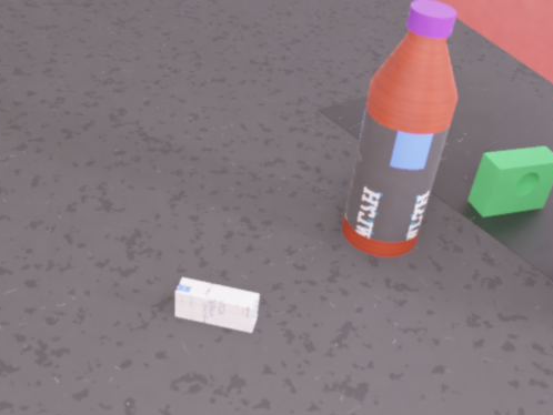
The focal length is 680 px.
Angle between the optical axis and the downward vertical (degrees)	54 degrees
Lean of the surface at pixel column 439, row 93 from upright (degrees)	26 degrees
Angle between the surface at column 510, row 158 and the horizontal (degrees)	0 degrees
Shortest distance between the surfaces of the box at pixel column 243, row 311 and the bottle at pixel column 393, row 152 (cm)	11.4 centimeters
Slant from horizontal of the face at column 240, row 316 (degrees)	90 degrees
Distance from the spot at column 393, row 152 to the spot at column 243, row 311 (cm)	15.2 centimeters
